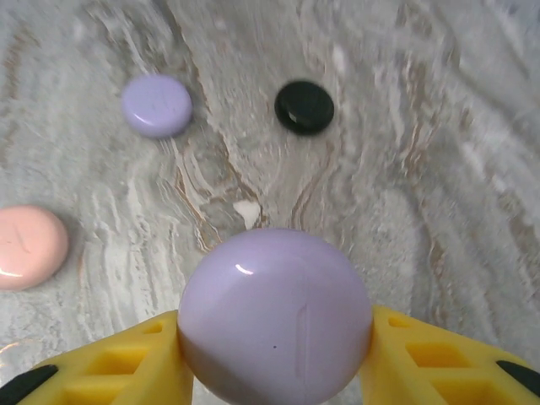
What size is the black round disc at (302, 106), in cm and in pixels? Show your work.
Actual size ≈ 4.8 cm
Endpoints: (277, 94), (331, 121)
Size in the image = sqrt((331 - 277)^2 + (121 - 94)^2) = 60 px
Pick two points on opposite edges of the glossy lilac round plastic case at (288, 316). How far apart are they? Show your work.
Actual size ≈ 4.7 cm
Endpoints: (179, 316), (371, 316)
Size in the image = 371 - 179 = 192 px
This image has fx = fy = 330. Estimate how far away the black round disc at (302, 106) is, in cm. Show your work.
Distance from the camera = focal length * actual size / size in the image = 330 * 4.8 / 60 = 26.4 cm
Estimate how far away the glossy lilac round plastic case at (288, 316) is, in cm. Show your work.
Distance from the camera = focal length * actual size / size in the image = 330 * 4.7 / 192 = 8.1 cm
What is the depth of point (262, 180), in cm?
25.0
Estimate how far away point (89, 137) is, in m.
0.234
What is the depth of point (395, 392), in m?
0.064
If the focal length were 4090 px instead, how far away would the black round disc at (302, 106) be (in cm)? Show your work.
Distance from the camera = focal length * actual size / size in the image = 4090 * 4.8 / 60 = 327.2 cm
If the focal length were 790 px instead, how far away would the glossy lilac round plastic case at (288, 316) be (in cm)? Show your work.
Distance from the camera = focal length * actual size / size in the image = 790 * 4.7 / 192 = 19.3 cm
